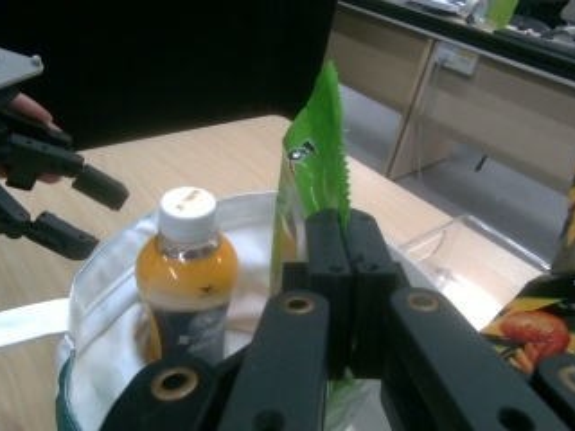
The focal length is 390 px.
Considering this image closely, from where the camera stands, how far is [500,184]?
207.4 centimetres

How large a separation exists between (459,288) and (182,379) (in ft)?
1.435

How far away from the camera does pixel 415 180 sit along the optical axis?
195.4cm

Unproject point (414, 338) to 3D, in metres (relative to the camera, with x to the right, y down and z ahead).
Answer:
(0.020, 0.020, 0.062)

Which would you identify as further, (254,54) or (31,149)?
(254,54)

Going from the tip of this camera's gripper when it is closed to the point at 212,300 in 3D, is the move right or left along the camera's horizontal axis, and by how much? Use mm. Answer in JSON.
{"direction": "left", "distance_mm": 55}

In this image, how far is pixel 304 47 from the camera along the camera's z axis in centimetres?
142.2

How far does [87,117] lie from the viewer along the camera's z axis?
4.110 feet

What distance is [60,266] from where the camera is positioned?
15.08 inches

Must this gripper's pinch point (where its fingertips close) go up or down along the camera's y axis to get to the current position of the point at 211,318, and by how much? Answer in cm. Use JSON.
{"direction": "down", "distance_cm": 5.5}

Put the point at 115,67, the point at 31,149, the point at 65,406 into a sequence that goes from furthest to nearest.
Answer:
the point at 115,67 → the point at 31,149 → the point at 65,406

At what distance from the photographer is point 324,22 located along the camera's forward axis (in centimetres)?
132.9

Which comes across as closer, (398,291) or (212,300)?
(398,291)

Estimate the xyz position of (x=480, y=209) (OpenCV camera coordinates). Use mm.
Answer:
(930, -30, 1843)

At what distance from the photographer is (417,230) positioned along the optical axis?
51.4cm

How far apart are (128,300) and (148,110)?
1.243 m

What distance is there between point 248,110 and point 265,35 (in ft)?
1.026

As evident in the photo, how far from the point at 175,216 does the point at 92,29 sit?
3.865 ft

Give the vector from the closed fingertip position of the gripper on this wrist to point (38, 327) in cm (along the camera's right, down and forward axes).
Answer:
(-14.3, 5.2, 9.6)

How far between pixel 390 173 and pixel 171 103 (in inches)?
41.12

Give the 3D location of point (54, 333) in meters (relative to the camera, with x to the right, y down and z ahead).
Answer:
(-0.121, 0.061, 0.206)

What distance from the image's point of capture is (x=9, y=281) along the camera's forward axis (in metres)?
0.361

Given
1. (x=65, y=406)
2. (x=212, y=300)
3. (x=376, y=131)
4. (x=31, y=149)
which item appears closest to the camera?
(x=65, y=406)

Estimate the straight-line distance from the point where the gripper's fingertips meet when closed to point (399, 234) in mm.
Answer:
411

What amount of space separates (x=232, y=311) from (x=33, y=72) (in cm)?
22.5

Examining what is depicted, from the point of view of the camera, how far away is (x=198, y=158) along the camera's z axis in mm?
575

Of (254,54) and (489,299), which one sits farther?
(254,54)
